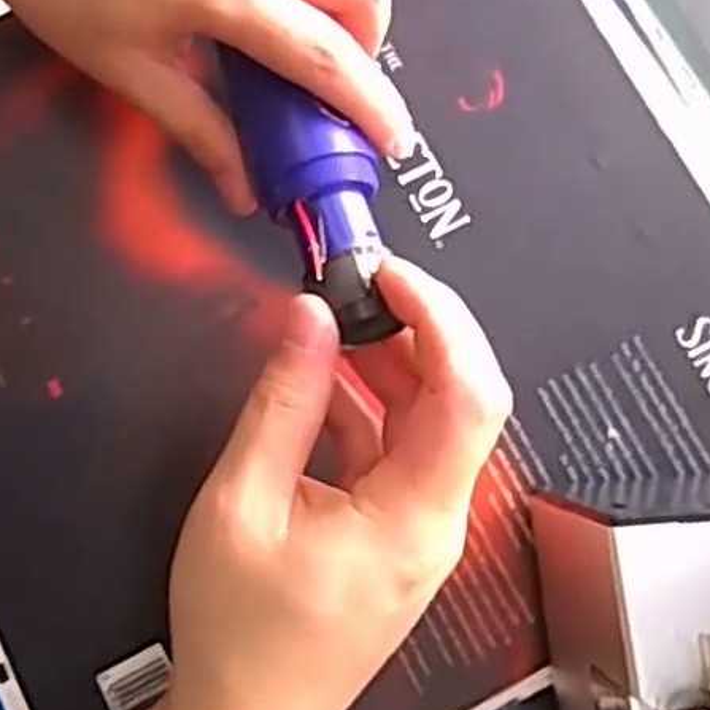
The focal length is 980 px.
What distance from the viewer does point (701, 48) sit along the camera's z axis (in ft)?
1.353

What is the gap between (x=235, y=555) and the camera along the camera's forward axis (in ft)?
0.929

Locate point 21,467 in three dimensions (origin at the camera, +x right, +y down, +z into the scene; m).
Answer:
(-0.127, 0.043, 0.370)

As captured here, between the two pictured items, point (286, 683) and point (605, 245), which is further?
point (605, 245)

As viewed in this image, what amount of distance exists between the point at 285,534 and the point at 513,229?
165 mm

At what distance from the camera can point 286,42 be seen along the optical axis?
0.285 m

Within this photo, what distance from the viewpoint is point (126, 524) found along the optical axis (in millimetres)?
384

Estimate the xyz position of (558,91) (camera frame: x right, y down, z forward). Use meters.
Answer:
(0.080, -0.105, 0.392)

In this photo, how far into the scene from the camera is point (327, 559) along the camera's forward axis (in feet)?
0.915

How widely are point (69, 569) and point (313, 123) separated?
201 millimetres

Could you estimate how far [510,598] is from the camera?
15.09 inches

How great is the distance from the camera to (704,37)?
16.26 inches

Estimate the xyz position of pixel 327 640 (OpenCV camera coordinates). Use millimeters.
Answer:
(-9, 75, 284)

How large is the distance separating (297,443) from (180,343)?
0.099 m

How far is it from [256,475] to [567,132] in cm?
19.6

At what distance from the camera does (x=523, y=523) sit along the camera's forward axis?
38.7 centimetres

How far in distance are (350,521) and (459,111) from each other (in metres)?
0.180

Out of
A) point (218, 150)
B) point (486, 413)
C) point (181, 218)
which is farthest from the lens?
point (181, 218)

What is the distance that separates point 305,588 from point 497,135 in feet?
0.644

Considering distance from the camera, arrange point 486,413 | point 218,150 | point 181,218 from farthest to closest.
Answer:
point 181,218 → point 218,150 → point 486,413

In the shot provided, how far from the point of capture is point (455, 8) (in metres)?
0.383

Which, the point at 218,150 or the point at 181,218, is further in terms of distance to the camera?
the point at 181,218

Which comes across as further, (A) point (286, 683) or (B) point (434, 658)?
(B) point (434, 658)
